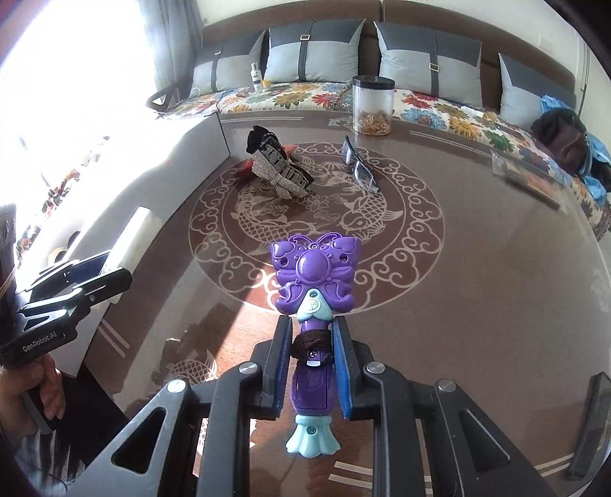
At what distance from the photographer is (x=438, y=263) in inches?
9.24

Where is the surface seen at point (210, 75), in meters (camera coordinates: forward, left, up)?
(1.064, 0.645, 1.215)

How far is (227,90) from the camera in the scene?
1.12m

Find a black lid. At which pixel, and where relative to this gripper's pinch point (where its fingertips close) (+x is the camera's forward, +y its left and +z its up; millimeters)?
(374,82), offset (195, -116, 364)

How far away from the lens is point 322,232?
274 mm

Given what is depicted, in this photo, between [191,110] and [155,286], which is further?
[191,110]

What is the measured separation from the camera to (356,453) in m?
0.14

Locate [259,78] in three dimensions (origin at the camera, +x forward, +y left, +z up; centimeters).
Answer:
(88.2, 25.1, 90.8)

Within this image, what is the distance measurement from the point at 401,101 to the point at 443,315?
902 mm

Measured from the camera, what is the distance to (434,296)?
214 mm

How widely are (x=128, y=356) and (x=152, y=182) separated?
235mm

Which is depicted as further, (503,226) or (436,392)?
(503,226)

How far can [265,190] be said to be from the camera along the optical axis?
33.2cm

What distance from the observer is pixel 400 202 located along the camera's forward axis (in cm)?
29.3

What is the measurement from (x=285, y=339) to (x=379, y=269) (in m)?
0.17

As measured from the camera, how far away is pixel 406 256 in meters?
0.24

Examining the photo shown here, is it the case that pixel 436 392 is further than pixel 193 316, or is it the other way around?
pixel 193 316

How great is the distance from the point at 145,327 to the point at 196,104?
1380mm
